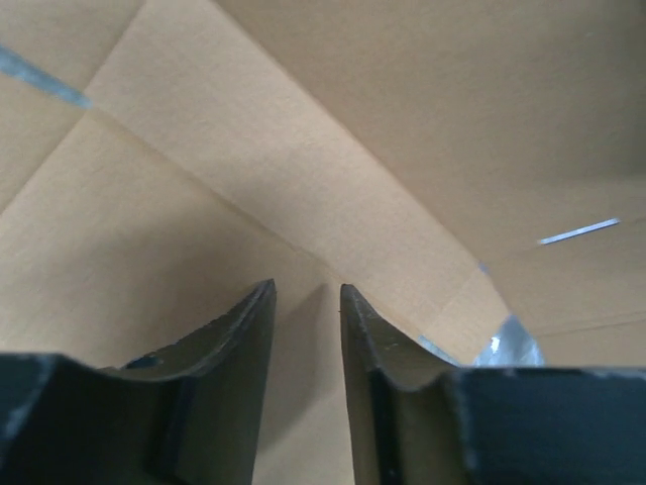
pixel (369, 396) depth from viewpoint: 0.063 m
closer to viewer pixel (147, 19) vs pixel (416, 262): pixel (147, 19)
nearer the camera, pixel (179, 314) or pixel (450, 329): pixel (179, 314)
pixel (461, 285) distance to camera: 0.197 m
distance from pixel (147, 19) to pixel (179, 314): 0.098 m
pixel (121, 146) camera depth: 0.127 m
